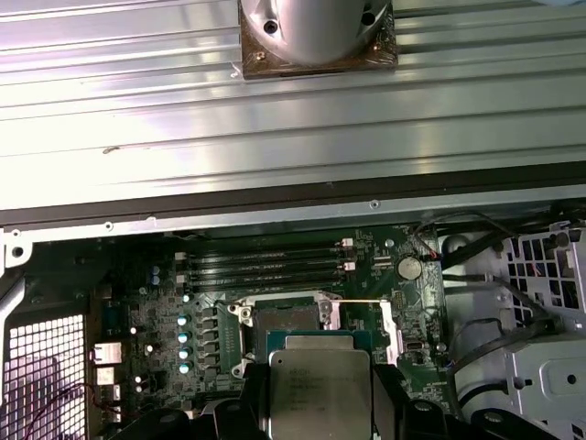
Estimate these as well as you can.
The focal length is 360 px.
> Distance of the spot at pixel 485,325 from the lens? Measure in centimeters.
33.0 centimeters
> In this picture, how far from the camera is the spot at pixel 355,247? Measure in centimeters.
33.0 centimeters
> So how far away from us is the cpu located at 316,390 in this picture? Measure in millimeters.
149 millimeters
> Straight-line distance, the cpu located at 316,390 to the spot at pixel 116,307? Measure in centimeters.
24.7 centimeters
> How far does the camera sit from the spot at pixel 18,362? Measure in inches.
8.9 inches
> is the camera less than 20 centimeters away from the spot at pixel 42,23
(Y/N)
N
